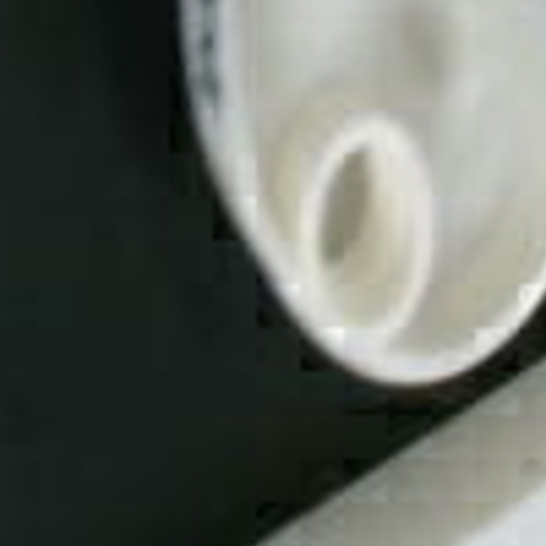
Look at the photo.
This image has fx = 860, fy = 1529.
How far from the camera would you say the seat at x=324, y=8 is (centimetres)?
21.5 cm
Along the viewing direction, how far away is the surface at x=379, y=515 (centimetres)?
23.8 cm
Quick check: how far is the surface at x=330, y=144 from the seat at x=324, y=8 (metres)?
0.027 m
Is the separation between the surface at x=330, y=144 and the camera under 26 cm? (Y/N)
Y
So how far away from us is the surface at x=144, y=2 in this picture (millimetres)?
204 mm
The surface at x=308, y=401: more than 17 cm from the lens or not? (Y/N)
Y
